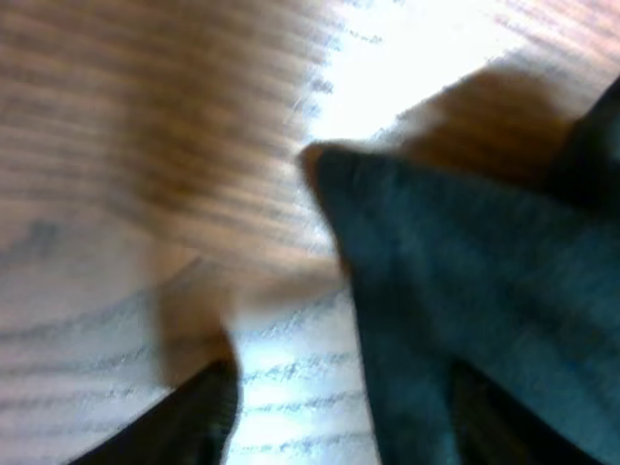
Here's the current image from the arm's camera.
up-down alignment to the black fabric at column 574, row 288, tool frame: 20 mm up.
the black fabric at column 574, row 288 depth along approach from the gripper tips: 8 mm.
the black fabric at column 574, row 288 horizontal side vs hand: Right.
